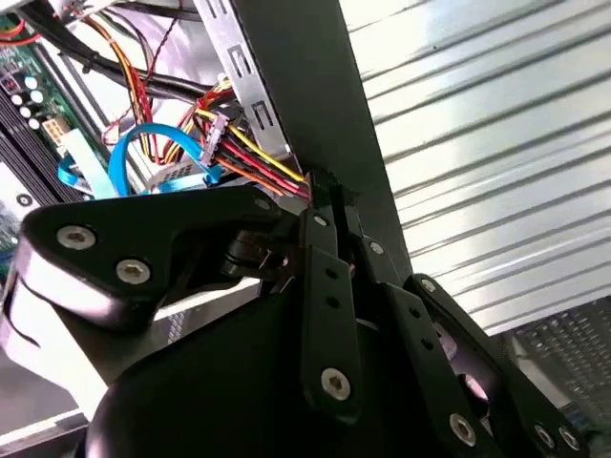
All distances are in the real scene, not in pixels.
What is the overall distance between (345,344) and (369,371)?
0.039 feet

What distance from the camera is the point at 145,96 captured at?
0.237 meters

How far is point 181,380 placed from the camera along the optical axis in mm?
61

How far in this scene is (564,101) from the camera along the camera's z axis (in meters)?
0.348

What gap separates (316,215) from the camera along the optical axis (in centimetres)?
12.5

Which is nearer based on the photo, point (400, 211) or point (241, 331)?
point (241, 331)

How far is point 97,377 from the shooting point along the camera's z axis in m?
0.063

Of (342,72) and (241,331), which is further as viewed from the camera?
(342,72)

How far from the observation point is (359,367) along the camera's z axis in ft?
0.232

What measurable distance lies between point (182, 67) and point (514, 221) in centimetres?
36.6

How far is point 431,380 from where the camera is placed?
76 millimetres

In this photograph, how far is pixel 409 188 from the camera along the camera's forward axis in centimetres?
37.9

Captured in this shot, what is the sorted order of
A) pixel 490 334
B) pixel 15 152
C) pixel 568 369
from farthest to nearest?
pixel 568 369 → pixel 490 334 → pixel 15 152

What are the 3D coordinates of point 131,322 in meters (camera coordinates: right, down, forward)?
(-0.032, 0.018, 0.069)

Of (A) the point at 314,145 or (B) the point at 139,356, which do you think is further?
(A) the point at 314,145

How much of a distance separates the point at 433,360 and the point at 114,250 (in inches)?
2.73

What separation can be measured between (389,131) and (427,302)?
0.848 feet

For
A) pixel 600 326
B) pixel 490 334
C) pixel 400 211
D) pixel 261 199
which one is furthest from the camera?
pixel 600 326

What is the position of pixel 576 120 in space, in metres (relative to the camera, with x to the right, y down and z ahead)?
(0.261, -0.102, 0.359)

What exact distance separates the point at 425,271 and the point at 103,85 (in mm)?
364

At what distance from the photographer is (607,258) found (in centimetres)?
45.0

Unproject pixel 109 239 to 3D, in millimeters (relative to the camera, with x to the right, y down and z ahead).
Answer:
(-38, 2, 74)

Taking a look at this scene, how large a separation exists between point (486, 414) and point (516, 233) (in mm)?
380
